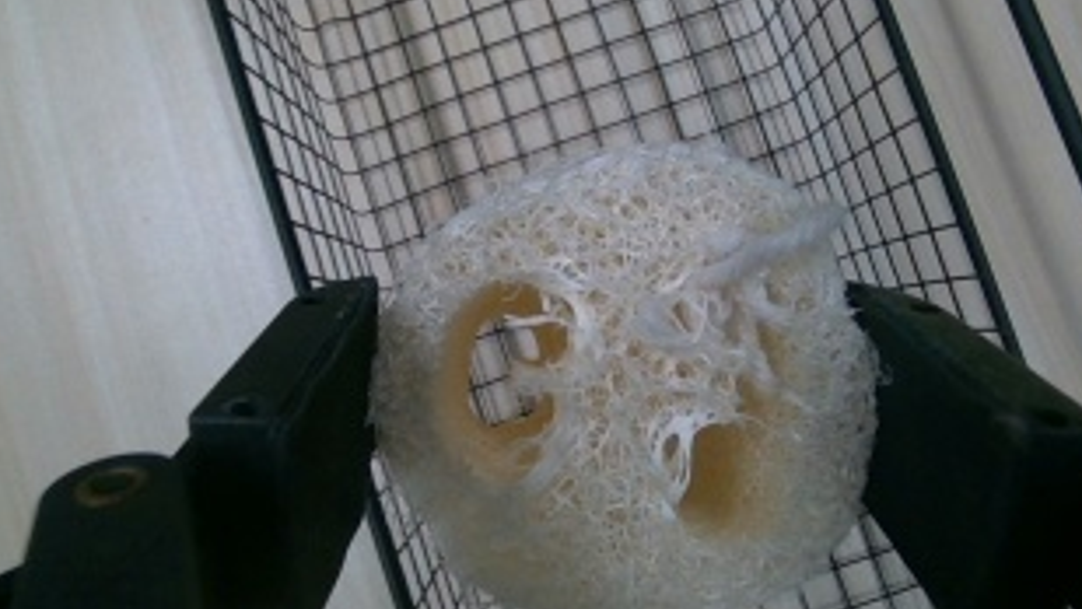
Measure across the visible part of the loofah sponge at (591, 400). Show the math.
True span ≈ 5.8 cm
Edge pixels: (384, 446), (866, 340)
Apparent span = √((866 − 384)² + (446 − 340)²) = 494 px
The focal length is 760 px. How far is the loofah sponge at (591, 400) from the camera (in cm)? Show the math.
Depth = focal length × true span ÷ apparent span = 760 × 5.8 ÷ 494 = 8.9 cm
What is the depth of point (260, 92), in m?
0.256
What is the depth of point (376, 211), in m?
0.251
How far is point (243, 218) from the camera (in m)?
0.253
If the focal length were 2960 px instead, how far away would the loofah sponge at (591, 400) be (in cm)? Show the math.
Depth = focal length × true span ÷ apparent span = 2960 × 5.8 ÷ 494 = 34.8 cm
